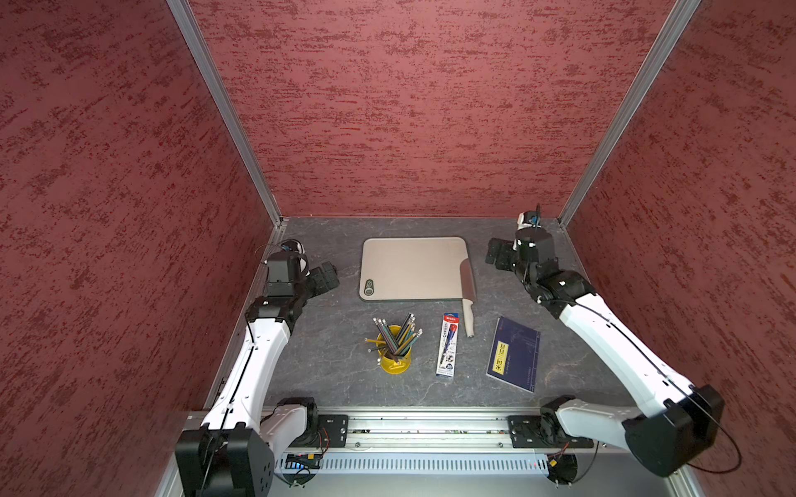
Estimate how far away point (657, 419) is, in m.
0.396
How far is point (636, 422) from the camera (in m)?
0.463
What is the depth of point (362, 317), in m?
0.959
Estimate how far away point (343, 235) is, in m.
1.183
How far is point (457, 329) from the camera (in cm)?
91.8
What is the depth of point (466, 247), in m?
1.131
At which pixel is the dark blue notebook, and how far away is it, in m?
(513, 359), 0.870 m
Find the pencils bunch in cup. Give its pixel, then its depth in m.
(394, 348), 0.816 m
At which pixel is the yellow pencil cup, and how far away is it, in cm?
(389, 364), 78.3 cm
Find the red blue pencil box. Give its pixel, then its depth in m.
(449, 333), 0.906 m
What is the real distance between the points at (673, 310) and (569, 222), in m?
0.552
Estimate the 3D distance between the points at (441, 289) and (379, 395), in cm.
37.4
